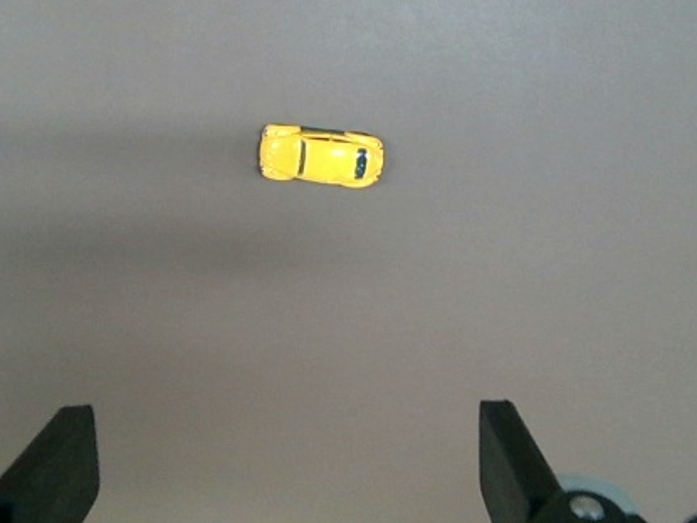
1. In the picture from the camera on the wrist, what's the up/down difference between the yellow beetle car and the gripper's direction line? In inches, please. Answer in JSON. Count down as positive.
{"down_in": -1.2}
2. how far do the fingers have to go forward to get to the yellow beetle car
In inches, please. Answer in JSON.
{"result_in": 15.6}
